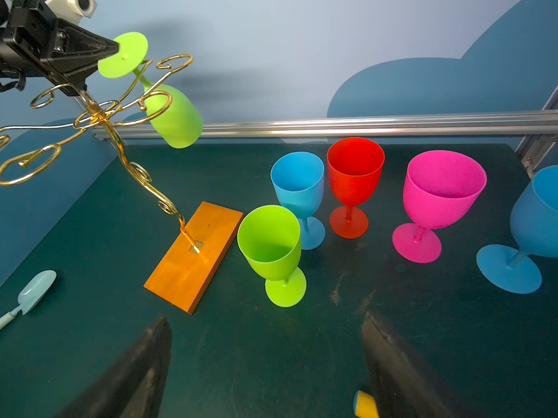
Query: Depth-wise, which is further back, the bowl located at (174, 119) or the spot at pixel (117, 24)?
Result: The spot at pixel (117, 24) is the farther one.
